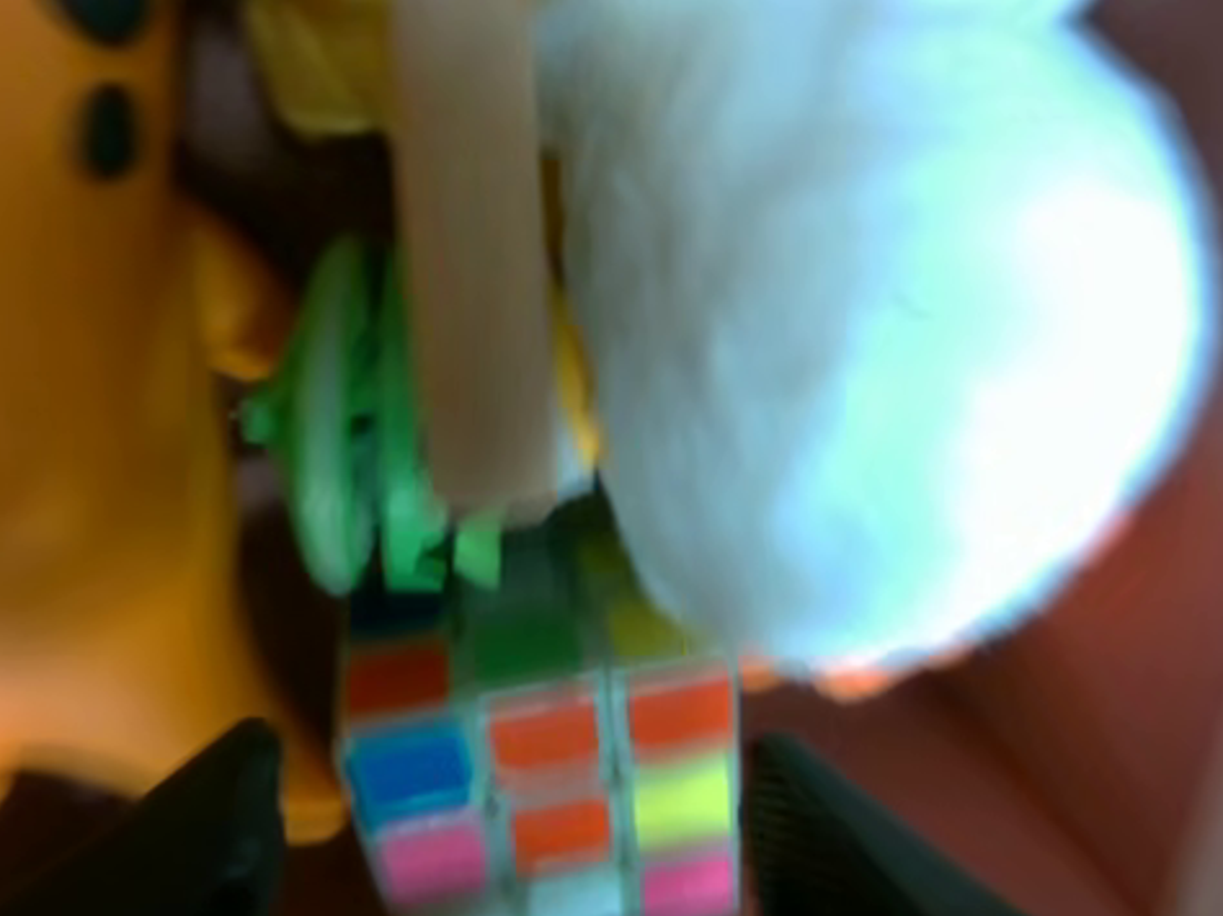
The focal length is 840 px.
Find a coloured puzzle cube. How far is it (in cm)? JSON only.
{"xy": [543, 716], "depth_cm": 11.0}
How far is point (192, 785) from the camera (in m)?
0.075
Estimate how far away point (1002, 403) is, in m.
0.081
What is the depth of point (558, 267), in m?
0.091
